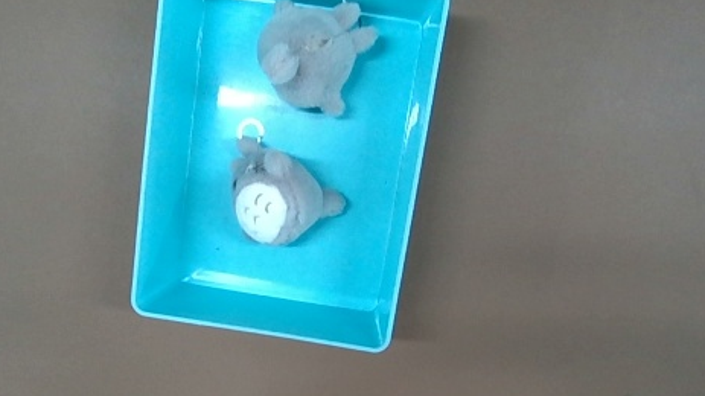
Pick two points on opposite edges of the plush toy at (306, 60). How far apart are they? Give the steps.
Actual span ≈ 8.9 cm
Endpoints: (288, 103), (329, 11)
Span in pixels = √((329 - 288)² + (103 - 11)²) = 101 px
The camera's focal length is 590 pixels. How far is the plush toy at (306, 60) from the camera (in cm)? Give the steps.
Distance from the camera = focal length × actual span / span in pixels = 590 × 8.9 / 101 = 52.0 cm
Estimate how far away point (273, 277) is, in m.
0.637
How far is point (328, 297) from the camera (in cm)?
63.7
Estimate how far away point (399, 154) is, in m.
0.608
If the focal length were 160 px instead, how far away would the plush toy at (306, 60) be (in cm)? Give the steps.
Distance from the camera = focal length × actual span / span in pixels = 160 × 8.9 / 101 = 14.1 cm
